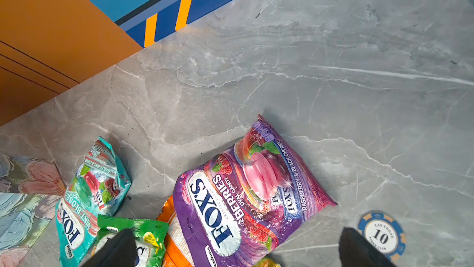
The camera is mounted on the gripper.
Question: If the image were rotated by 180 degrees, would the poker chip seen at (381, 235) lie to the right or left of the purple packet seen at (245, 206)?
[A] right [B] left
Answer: [B] left

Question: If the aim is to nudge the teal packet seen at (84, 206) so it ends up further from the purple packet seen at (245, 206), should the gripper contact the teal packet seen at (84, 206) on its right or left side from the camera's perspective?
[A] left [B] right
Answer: [B] right

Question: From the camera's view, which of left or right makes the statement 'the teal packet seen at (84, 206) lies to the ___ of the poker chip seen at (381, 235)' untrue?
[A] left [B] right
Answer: [B] right

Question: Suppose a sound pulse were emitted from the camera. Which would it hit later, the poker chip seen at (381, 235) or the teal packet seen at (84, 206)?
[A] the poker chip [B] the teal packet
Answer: [B] the teal packet

